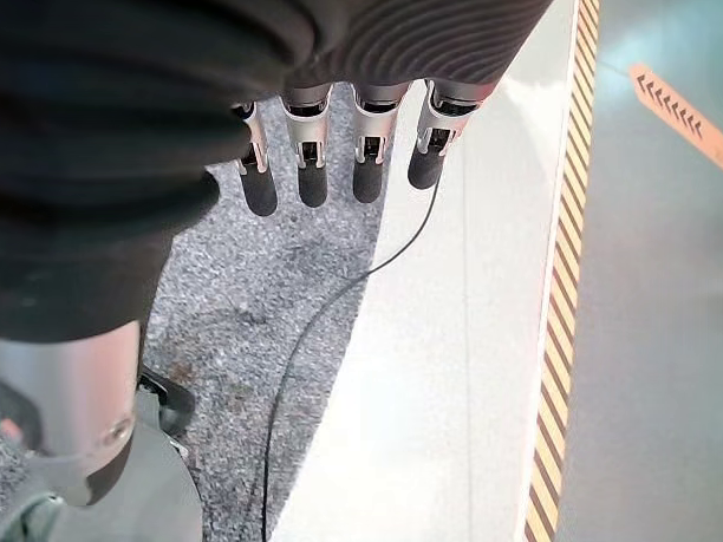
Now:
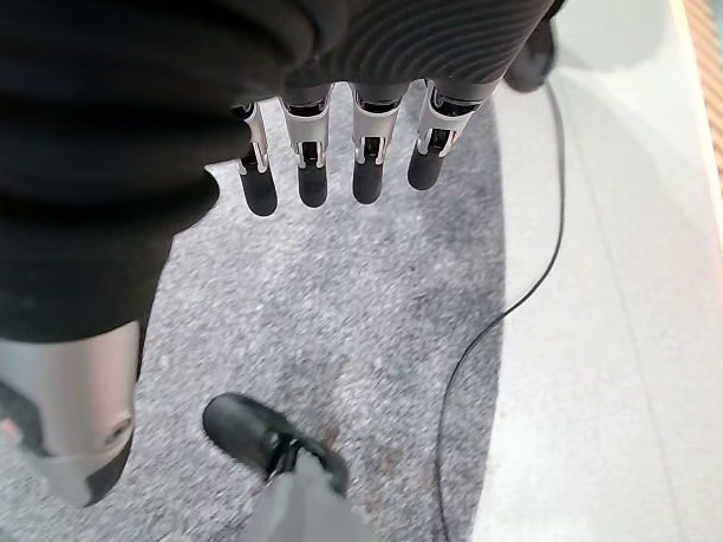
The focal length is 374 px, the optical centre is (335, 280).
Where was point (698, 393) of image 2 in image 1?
[504, 354]
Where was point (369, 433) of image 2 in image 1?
[221, 373]
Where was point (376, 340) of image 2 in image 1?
[245, 285]
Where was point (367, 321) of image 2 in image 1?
[239, 265]
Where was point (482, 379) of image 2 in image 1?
[338, 328]
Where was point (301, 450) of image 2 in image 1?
[145, 386]
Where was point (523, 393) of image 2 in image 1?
[371, 343]
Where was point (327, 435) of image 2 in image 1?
[177, 373]
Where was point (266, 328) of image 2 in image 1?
hidden
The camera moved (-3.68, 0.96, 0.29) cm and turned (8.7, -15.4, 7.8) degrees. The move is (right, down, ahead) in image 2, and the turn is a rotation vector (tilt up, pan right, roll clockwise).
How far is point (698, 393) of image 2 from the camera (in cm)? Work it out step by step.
Match in image 1: (504, 354)
Lens distortion: small
With the camera's turn undone = (504, 354) rotated by (-8.7, 15.4, -7.8) degrees = (673, 399)
Disparity in x = 673 - 698 = -25 px
Pixels from centre = 673 - 335 = 338 px
Depth = (focal length * move right - pixels from centre * move ahead) / disparity = (374 * (-3.68) - 338 * 0.29) / (-25) = (-1376.32 - 98.02) / (-25) = -1474.34 / (-25) = 59.0 cm
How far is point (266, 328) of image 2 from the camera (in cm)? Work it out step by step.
Match in image 1: hidden, so can't triangulate
Estimated depth ≈ 54.0 cm
